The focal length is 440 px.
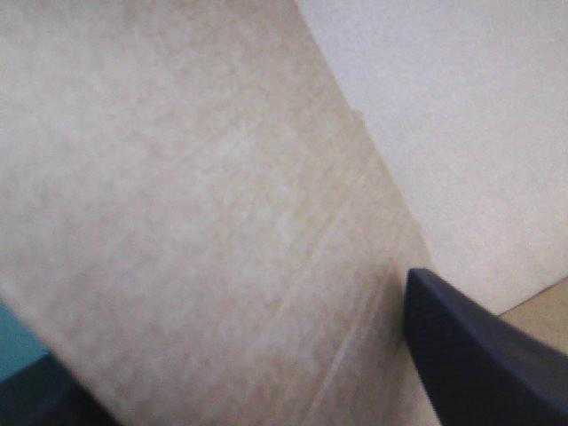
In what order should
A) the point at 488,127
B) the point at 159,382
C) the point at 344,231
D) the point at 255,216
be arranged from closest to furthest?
the point at 159,382
the point at 255,216
the point at 344,231
the point at 488,127

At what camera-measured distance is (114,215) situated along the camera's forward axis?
61mm

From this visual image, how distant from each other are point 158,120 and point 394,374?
89mm

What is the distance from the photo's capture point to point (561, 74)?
18.1 centimetres

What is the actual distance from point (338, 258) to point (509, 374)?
0.04 metres

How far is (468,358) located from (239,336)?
45 millimetres

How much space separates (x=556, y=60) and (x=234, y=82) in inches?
5.99

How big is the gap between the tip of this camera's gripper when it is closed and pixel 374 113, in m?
0.10

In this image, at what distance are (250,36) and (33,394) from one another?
0.08 m

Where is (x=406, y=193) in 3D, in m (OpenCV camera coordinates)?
(0.055, 0.001, 0.191)

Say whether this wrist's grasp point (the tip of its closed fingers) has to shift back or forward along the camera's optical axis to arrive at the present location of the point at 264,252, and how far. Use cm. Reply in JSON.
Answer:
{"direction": "back", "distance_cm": 3.5}

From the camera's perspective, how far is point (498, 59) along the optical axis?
17.8cm

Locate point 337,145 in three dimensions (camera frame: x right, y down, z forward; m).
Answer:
(0.016, -0.013, 0.126)

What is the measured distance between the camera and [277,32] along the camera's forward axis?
116 mm

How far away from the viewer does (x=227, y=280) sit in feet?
0.25

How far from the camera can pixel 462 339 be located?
0.09 meters

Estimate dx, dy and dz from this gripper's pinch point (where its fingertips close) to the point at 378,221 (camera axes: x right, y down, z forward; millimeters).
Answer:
(28, -22, 14)

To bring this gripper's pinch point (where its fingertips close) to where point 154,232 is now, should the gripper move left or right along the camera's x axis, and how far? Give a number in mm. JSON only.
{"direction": "left", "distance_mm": 20}

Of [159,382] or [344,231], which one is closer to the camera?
[159,382]

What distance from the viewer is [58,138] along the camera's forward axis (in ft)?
0.19

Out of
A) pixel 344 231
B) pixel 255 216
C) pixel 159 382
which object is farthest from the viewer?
pixel 344 231

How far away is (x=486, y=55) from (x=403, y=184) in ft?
0.20

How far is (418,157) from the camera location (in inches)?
7.39

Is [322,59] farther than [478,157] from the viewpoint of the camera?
No

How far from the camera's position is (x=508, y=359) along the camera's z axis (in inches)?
2.91

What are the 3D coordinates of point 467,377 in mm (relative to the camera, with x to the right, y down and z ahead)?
(36, 36, 86)

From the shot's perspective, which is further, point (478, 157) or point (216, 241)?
point (478, 157)
